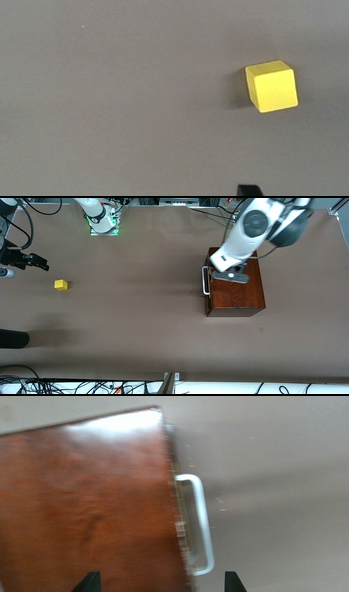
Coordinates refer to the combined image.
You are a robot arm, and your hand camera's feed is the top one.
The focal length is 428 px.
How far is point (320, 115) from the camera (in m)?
0.58
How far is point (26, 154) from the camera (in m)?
0.60
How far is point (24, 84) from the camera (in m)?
0.58
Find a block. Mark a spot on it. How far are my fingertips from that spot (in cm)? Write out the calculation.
Where the fingertips would meet: at (115, 195), depth: about 16.4 cm
Block: at (272, 87), depth: about 52.9 cm
Ahead = object depth - fingertip depth = 52.9 - 16.4 = 36.5 cm
Right of the fingertips: about 17.1 cm
Down from the fingertips: about -0.1 cm
Distance = sqrt(ahead^2 + right^2 + down^2) = sqrt(36.5^2 + 17.1^2 + (-0.1)^2) = 40.3 cm
